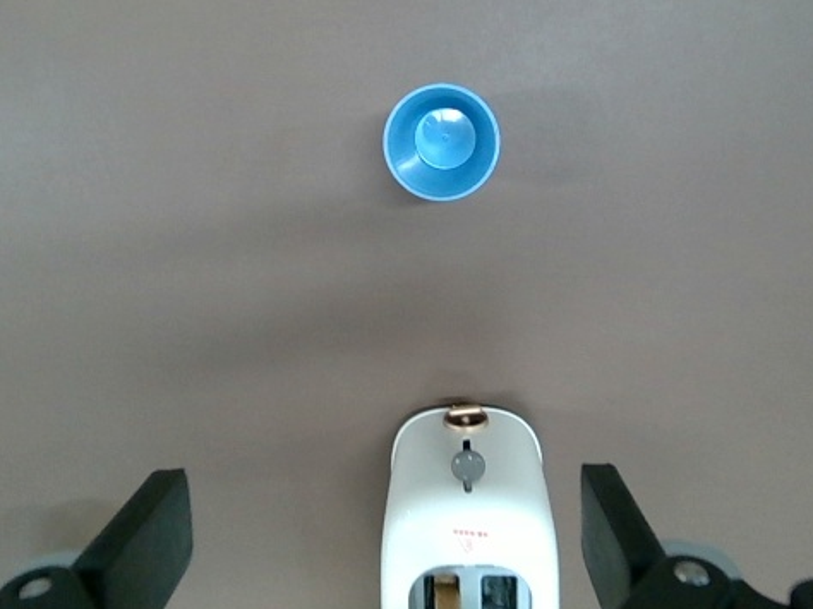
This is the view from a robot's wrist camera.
Looking down the gripper's axis, the fingertips are behind the blue cup by 41.4 centimeters.
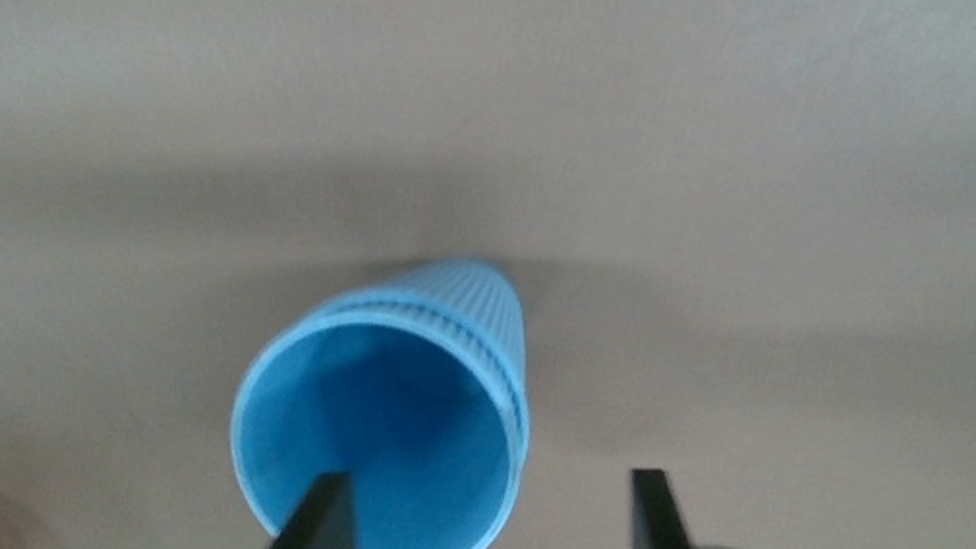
Looking down the gripper's axis, the fingertips are behind the blue cup by 14.8 centimeters.
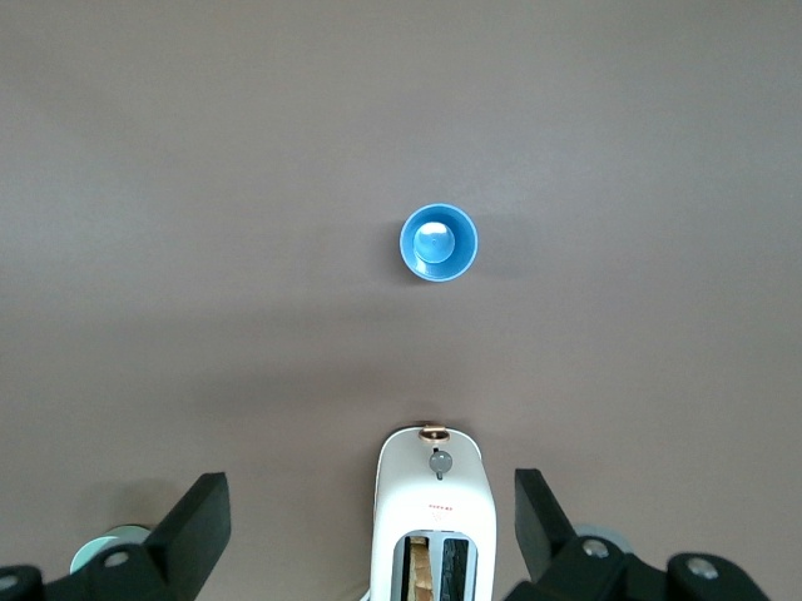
Looking down the gripper's axis, the fingertips are behind the toaster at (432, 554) by 32.1 centimeters.
